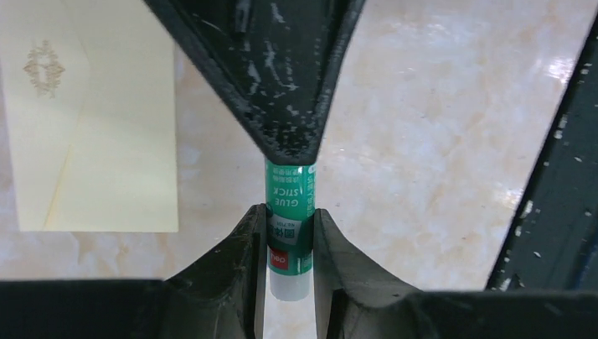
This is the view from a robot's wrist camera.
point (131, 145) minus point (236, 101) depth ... 163 millimeters
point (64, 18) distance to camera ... 223 millimeters
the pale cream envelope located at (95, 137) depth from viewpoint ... 239 millimeters
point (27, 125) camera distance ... 234 millimeters
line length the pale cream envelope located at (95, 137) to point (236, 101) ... 202 millimeters
